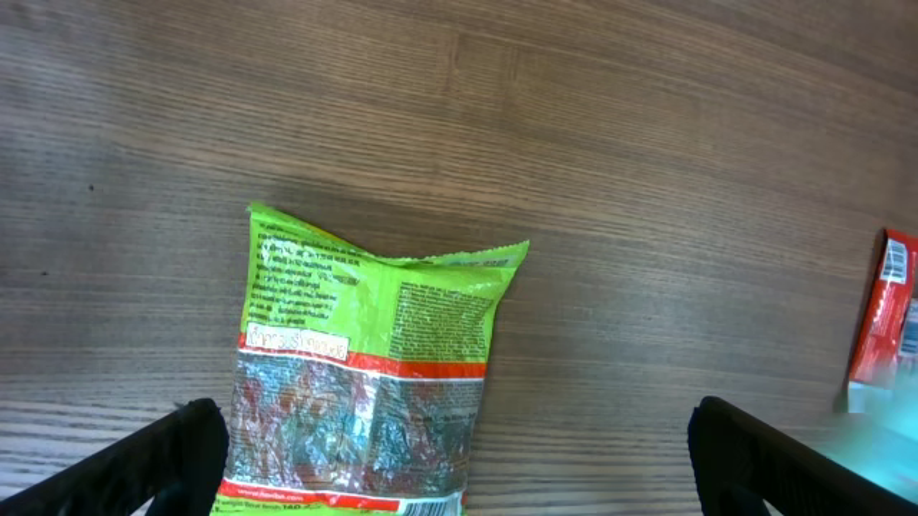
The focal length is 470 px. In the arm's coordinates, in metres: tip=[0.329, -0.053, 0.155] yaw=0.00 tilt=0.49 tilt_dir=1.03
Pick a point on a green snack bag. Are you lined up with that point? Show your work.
Green snack bag: at (365, 331)
Spot straight below the gripper: (383, 317)
Error right in the image ≈ -0.009 m
Error up in the image ≈ -0.007 m
Image right, in the arm's axes = (cos(yaw), sin(yaw)) = (cos(0.00), sin(0.00)) = (1.000, 0.000)
Image up, in the arm's axes = (-sin(yaw), cos(yaw)) = (0.000, 1.000)
Move = error right × image right + error up × image up = -0.009 × (1.000, 0.000) + (-0.007) × (0.000, 1.000) = (-0.009, -0.007) m
Target = tip + move = (0.329, -0.053) + (-0.009, -0.007) = (0.320, -0.060) m
Distance to move = √((-0.009)² + (-0.007)²) = 0.011 m
Lined up (within 0.02 m)? 0.011 < 0.02, so yes
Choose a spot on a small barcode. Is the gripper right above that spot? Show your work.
Small barcode: at (894, 274)
Spot straight below the gripper: (383, 317)
Error right in the image ≈ 0.403 m
Error up in the image ≈ 0.015 m
Image right, in the arm's axes = (cos(yaw), sin(yaw)) = (cos(0.00), sin(0.00)) = (1.000, 0.000)
Image up, in the arm's axes = (-sin(yaw), cos(yaw)) = (0.000, 1.000)
Move = error right × image right + error up × image up = 0.403 × (1.000, 0.000) + 0.015 × (0.000, 1.000) = (0.403, 0.015) m
Target = tip + move = (0.329, -0.053) + (0.403, 0.015) = (0.732, -0.038) m
Distance to move = √(0.403² + 0.015²) = 0.403 m
Lined up (within 0.02 m)? 0.403 ≥ 0.02, so no
